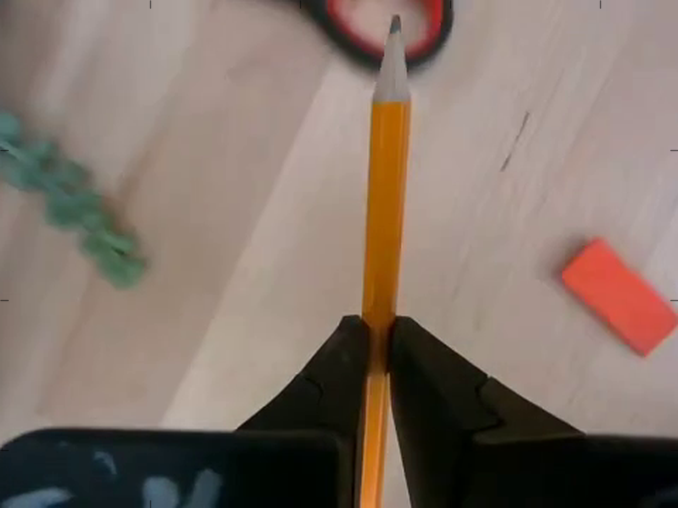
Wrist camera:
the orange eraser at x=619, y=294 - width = 2.2 cm.
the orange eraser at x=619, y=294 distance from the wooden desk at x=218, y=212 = 15.2 cm.
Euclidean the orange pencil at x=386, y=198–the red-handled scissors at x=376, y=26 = 10.7 cm.
